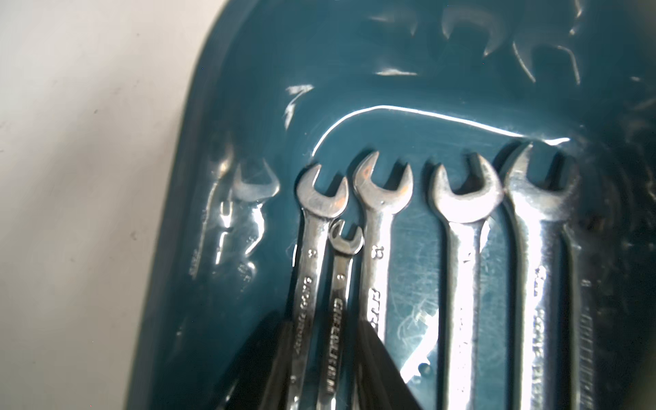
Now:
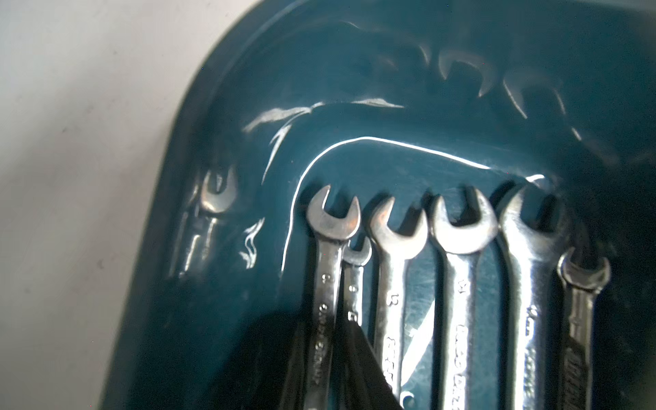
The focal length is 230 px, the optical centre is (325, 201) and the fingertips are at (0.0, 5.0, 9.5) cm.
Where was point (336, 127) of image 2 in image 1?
[349, 98]
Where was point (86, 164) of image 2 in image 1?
[117, 142]
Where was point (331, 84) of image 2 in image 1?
[336, 54]
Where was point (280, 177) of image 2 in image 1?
[294, 150]
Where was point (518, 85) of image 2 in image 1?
[529, 45]
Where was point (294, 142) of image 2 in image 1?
[305, 116]
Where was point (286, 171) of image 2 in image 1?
[300, 144]
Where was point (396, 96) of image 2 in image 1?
[405, 64]
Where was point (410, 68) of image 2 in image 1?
[417, 33]
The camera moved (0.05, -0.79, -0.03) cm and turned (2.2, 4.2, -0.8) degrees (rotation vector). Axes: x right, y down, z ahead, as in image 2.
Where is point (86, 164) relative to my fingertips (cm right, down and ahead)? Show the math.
Match in image 1: (117, 142)
Lens distortion: small, but non-square pixels can throw off triangulation
Depth ≈ 10.6 cm
Right of the camera = (x − centre x) × depth ÷ focal length = (86 − 325) × 10.6 ÷ 230 = -11.0 cm
Down from the camera = (y − centre y) × depth ÷ focal length = (164 − 201) × 10.6 ÷ 230 = -1.7 cm
Offset = (right, down, depth) − fingertips = (-11.0, -1.7, 10.6) − (0.0, 5.0, 9.5) = (-11.0, -6.7, 1.1) cm
Is that point where the fingertips would close? no
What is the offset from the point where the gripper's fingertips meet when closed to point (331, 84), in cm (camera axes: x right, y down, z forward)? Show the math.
Match in image 1: (336, 54)
Lens distortion: small, but non-square pixels can throw off triangulation
Depth ≈ 7.8 cm
Right of the camera ≈ 0.2 cm
Down from the camera ≈ -3.7 cm
Offset = (right, down, depth) − fingertips = (0.2, -3.7, 7.8) − (0.0, 5.0, 9.5) = (0.2, -8.7, -1.7) cm
Is that point where the fingertips would close? no
